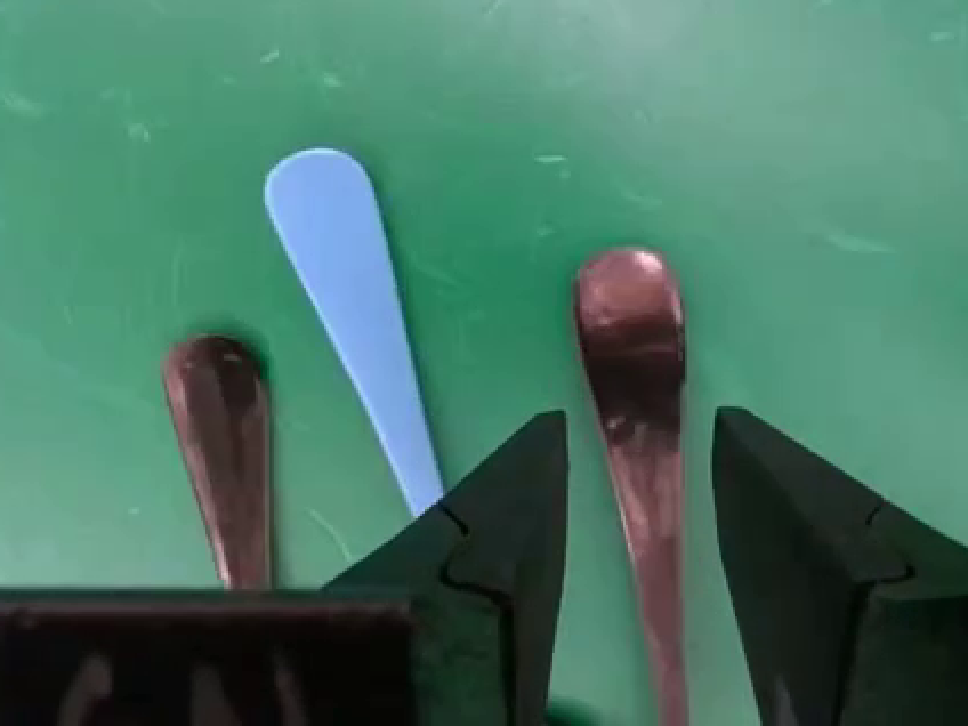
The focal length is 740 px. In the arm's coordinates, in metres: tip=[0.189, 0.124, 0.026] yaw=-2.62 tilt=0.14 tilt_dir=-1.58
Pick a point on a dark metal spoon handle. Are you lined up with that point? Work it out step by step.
Dark metal spoon handle: pixel (633, 350)
Where the gripper would land: (598, 367)
Offset right in the picture ≈ 0.006 m
Offset up in the picture ≈ 0.003 m
Picture right, in the arm's axes = (cos(yaw), sin(yaw)) = (cos(-2.62), sin(-2.62)) = (-0.867, -0.498)
Picture up, in the arm's axes = (-sin(yaw), cos(yaw)) = (0.498, -0.867)
Move = offset right × picture right + offset up × picture up = 0.006 × (-0.867, -0.498) + 0.003 × (0.498, -0.867) = (-0.004, -0.006) m
New position = tip + move = (0.189, 0.124) + (-0.004, -0.006) = (0.185, 0.118) m
Distance to move = √((-0.004)² + (-0.006)²) = 0.007 m
Lined up (within 0.02 m)? 0.007 < 0.02, so yes
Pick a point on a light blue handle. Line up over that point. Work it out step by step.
Light blue handle: pixel (348, 270)
Where the gripper would land: (598, 367)
Offset right in the picture ≈ -0.048 m
Offset up in the picture ≈ 0.018 m
Picture right, in the arm's axes = (cos(yaw), sin(yaw)) = (cos(-2.62), sin(-2.62)) = (-0.867, -0.498)
Picture up, in the arm's axes = (-sin(yaw), cos(yaw)) = (0.498, -0.867)
Move = offset right × picture right + offset up × picture up = -0.048 × (-0.867, -0.498) + 0.018 × (0.498, -0.867) = (0.051, 0.008) m
New position = tip + move = (0.189, 0.124) + (0.051, 0.008) = (0.240, 0.132) m
Distance to move = √(0.051² + 0.008²) = 0.052 m
Already lined up (within 0.02 m)? 0.052 ≥ 0.02, so no
